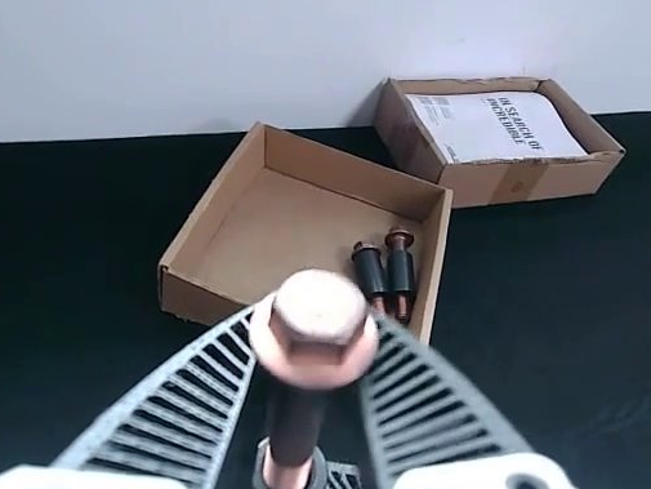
> How far into the scene is pixel <569, 425>, counting from the camera?
From where the picture was taken, pixel <569, 425> is about 0.366 m away.
> How far into the scene is pixel <223, 430>, counting from the camera?
From where the picture was taken, pixel <223, 430> is about 0.090 m away.
> How far into the scene is pixel <236, 390>, counting from the camera?
From where the picture was taken, pixel <236, 390> is about 0.097 m away.
